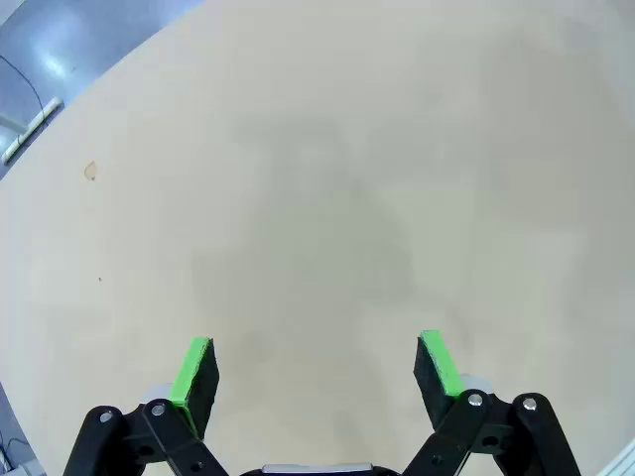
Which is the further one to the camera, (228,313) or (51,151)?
(51,151)

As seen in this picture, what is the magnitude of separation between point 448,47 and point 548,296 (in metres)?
0.220

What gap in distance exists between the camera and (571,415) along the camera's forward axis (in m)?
0.217

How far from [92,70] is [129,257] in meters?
1.691

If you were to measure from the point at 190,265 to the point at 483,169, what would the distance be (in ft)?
0.778

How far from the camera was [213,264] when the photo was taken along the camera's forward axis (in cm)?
26.5

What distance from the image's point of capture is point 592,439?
0.690ft

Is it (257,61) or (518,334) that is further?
(257,61)

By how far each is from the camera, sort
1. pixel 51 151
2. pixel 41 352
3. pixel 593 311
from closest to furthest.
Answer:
pixel 593 311 < pixel 41 352 < pixel 51 151

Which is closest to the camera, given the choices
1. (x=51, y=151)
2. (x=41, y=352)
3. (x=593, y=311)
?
(x=593, y=311)

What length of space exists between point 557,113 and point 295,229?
245 millimetres

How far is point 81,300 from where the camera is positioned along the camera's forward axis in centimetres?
27.7

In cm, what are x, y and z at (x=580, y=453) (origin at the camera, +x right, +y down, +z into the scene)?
(22.8, 18.0, 21.0)

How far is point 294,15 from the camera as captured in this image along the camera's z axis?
0.933 ft

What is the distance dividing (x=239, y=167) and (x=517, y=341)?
25.0 cm

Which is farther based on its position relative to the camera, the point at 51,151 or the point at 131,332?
the point at 51,151

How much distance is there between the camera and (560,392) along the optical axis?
0.222 meters

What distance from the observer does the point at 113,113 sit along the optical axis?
29.5 centimetres

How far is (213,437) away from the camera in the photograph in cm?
25.0

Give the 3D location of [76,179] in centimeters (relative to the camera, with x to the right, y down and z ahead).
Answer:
(-23.3, -6.3, 29.2)

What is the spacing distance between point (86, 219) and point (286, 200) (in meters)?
0.191

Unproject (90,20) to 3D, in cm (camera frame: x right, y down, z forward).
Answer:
(-126.6, -126.2, 144.4)

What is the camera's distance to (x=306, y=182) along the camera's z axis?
0.264 metres
